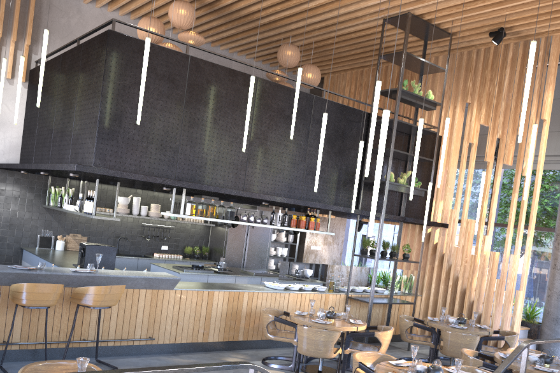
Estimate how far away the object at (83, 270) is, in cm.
694.6
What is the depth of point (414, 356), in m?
5.560
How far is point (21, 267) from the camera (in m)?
6.523
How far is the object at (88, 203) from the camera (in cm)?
897.8
